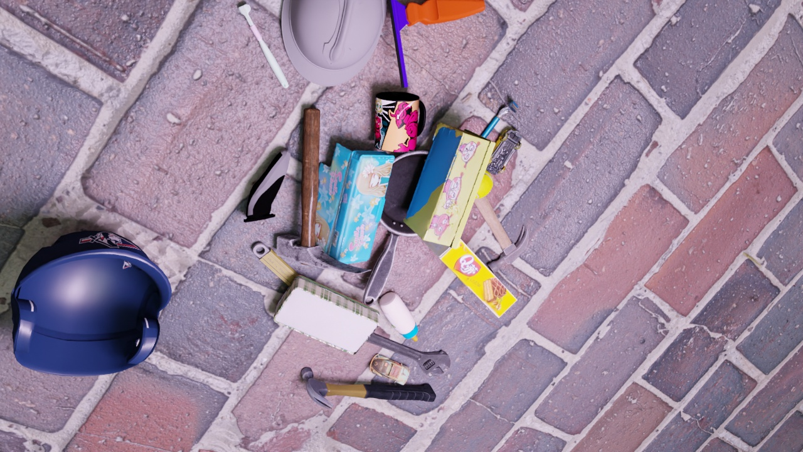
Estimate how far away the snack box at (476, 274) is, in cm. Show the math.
Opposite edges: (427, 242), (500, 316)
True size ≈ 23.1 cm
Size in pixels = √((500 - 427)² + (316 - 242)²) = 104 px
Focal length ≈ 580 px
Distance from the camera = focal length × true size / size in pixels = 580 × 23.1 / 104 = 128.8 cm
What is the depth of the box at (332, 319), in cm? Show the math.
Opposite edges: (282, 295), (369, 336)
True size ≈ 20.3 cm
Size in pixels = √((369 - 282)² + (336 - 295)²) = 96 px
Distance from the camera = focal length × true size / size in pixels = 580 × 20.3 / 96 = 122.6 cm
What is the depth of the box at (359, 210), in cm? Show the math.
Opposite edges: (365, 150), (340, 262)
True size ≈ 22.7 cm
Size in pixels = √((365 - 340)² + (262 - 150)²) = 115 px
Distance from the camera = focal length × true size / size in pixels = 580 × 22.7 / 115 = 114.5 cm
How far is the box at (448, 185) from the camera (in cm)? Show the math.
Opposite edges: (467, 131), (428, 242)
True size ≈ 22.7 cm
Size in pixels = √((467 - 428)² + (242 - 131)²) = 118 px
Distance from the camera = focal length × true size / size in pixels = 580 × 22.7 / 118 = 111.6 cm
